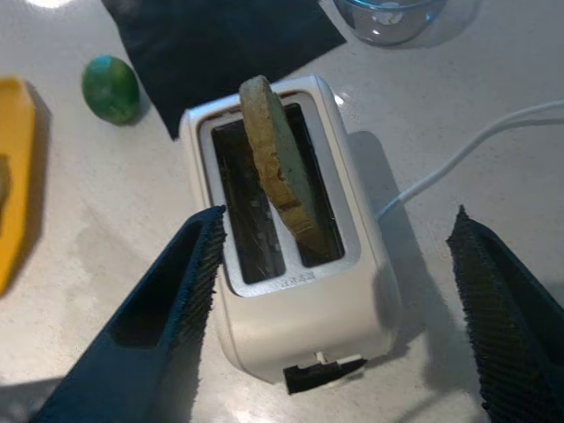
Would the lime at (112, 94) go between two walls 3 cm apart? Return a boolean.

False

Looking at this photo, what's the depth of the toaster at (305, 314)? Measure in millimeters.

Close to 291 mm.

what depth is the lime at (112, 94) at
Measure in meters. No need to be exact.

It's 0.50 m away.

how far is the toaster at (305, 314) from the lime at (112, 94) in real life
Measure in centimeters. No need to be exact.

Around 37 cm.

